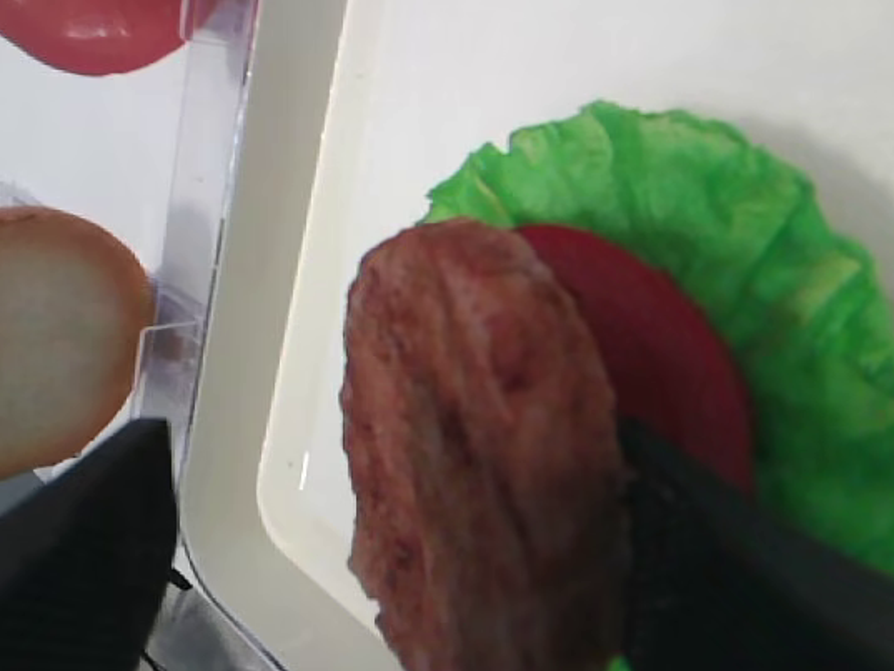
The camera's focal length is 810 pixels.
Q1. Where do I need to move, side to side and up and down, to be pointing at the red tomato slice @ [85, 0]? Give it in centimeters. Format: JSON Count right and up as positive.
A1. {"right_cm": -8.0, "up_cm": 6.3}

Q2. How far forward of the tool tip is the red tomato slice @ [85, 0], along the tool axis? Give it in centimeters. Format: JSON
A2. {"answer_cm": 13.3}

